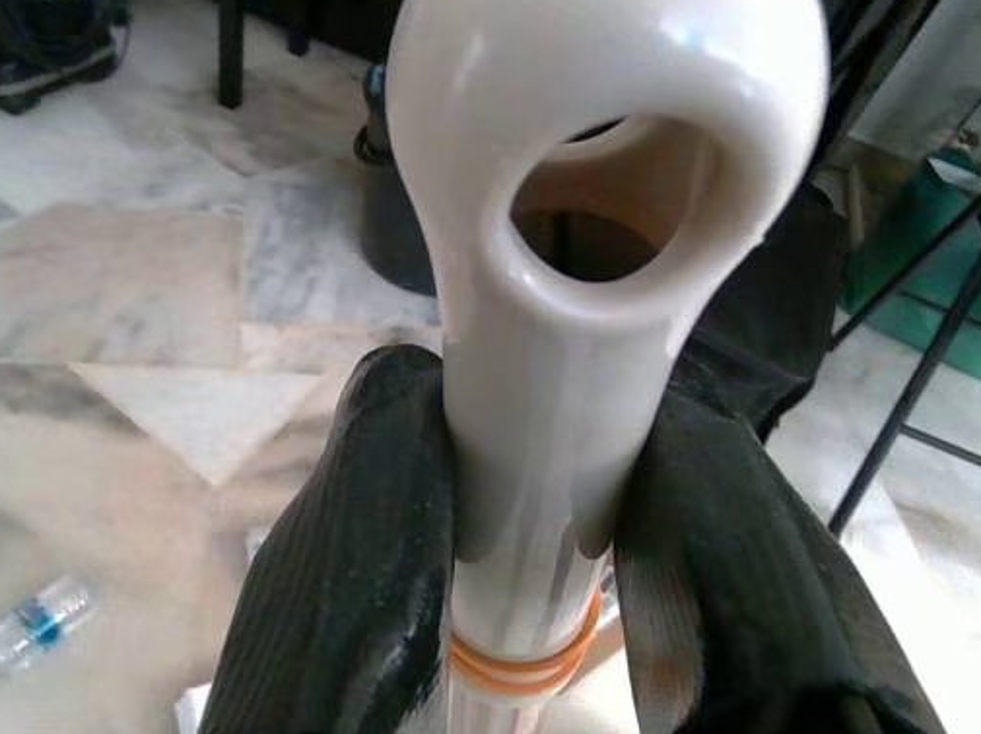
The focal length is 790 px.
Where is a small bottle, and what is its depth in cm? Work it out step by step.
Pixel: (24, 628)
Edge pixels: (4, 618), (33, 657)
Apparent span = sqrt((33 - 4)^2 + (657 - 618)^2) = 49 px
Real span: about 4.4 cm
Distance = focal length * real span / apparent span = 790 * 4.4 / 49 = 70.9 cm
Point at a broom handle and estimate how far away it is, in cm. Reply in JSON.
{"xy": [607, 173], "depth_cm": 6.8}
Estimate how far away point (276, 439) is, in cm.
92.6
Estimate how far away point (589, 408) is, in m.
0.070
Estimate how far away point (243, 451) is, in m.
0.907
